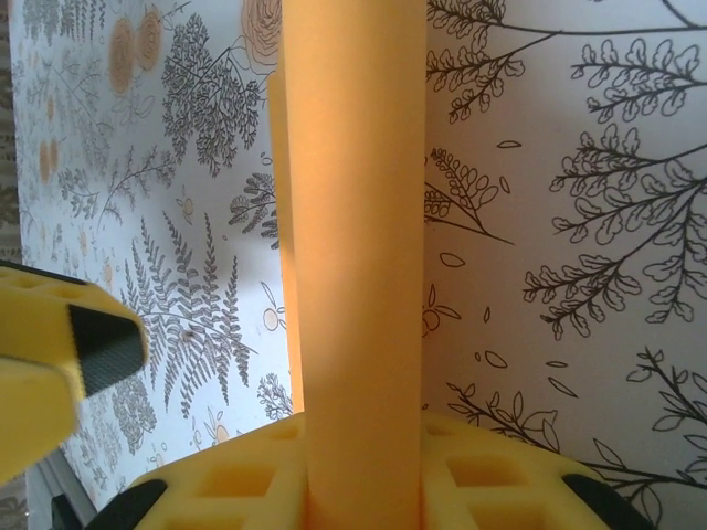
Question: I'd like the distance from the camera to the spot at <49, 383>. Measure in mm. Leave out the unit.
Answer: 88

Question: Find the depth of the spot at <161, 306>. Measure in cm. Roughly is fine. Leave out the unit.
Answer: 22

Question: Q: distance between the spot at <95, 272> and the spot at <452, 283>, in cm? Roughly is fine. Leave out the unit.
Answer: 28

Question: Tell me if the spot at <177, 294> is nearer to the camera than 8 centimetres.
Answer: no

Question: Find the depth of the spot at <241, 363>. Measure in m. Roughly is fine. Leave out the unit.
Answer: 0.17

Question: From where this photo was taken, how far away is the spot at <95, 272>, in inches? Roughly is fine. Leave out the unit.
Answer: 12

